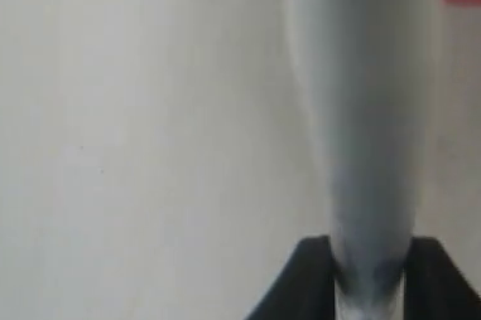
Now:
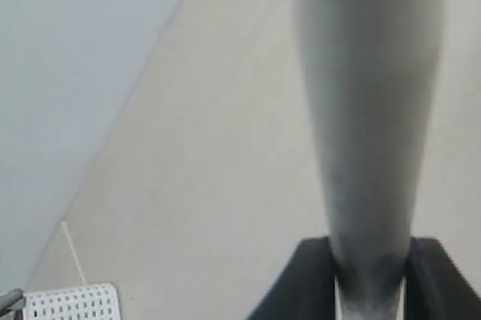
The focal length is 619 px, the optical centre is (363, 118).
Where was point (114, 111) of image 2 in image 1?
out of view
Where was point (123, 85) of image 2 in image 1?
out of view
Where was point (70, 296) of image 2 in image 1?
out of view
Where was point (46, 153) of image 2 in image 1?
out of view
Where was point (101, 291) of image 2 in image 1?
out of view
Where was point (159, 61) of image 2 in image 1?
out of view
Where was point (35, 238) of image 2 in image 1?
out of view
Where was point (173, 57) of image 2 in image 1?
out of view
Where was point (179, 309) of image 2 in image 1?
out of view
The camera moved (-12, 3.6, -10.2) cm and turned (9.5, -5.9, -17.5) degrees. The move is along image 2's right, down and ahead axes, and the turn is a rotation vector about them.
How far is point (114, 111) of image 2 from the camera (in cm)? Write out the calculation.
Same point in image 1: out of view, so can't triangulate
Estimated depth ≈ 63.2 cm
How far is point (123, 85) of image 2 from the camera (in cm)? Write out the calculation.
Same point in image 1: out of view, so can't triangulate
Estimated depth ≈ 60.9 cm
